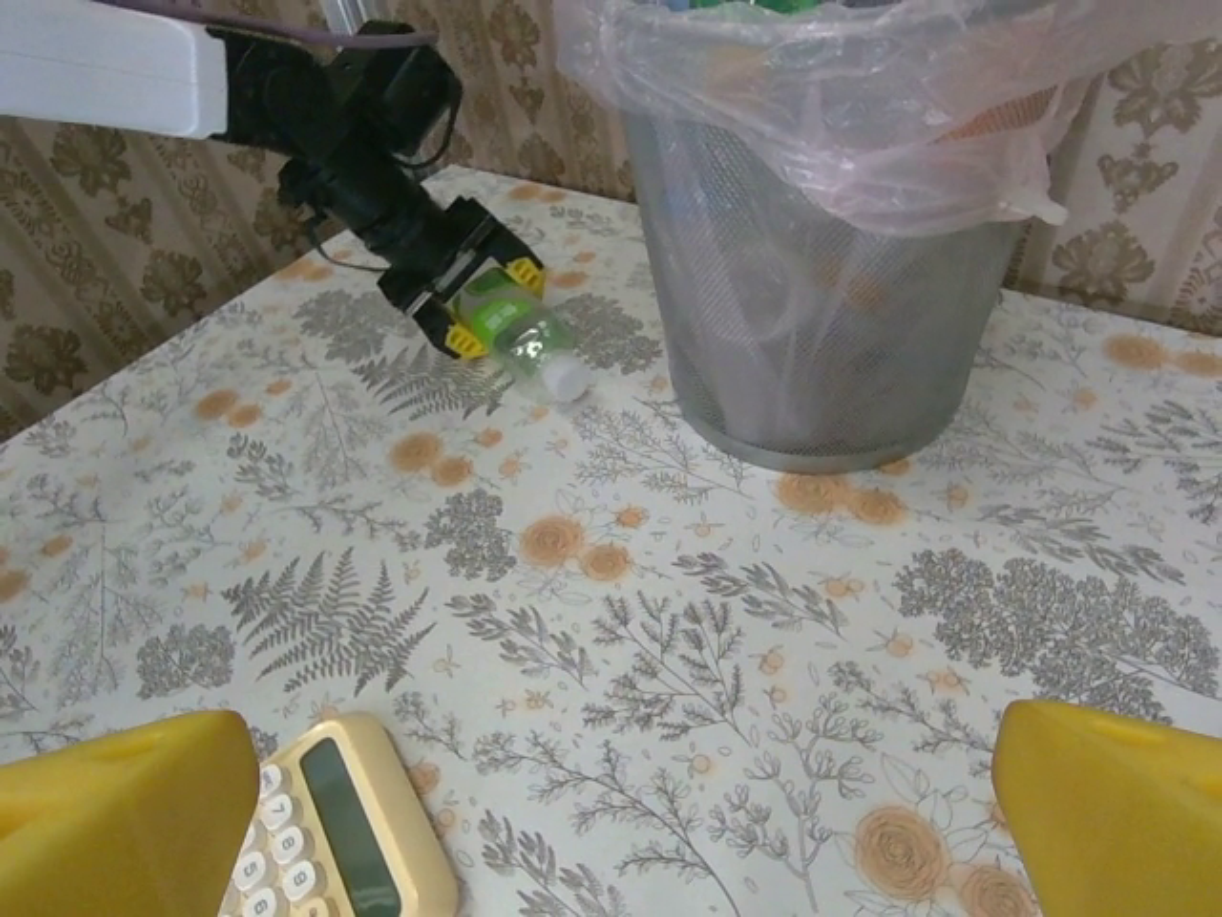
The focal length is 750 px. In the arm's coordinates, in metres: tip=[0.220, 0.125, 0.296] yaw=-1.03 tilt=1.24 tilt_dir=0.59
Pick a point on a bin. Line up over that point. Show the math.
Bin: pixel (821, 335)
Spot straight below the gripper: below the image
Gap right in the image ≈ 0.091 m
Gap up in the image ≈ 0.294 m
Image right, in the arm's axes = (cos(yaw), sin(yaw)) = (cos(-1.03), sin(-1.03)) = (0.515, -0.857)
Image up, in the arm's axes = (-sin(yaw), cos(yaw)) = (0.857, 0.515)
Move = gap right * image right + gap up * image up = 0.091 * (0.515, -0.857) + 0.294 * (0.857, 0.515) = (0.299, 0.073) m
Target = tip + move = (0.220, 0.125) + (0.299, 0.073) = (0.519, 0.198) m
Length of the move = sqrt(0.299^2 + 0.073^2) = 0.308 m
Lined up to begin with (within 0.02 m)? 0.308 >= 0.02, so no
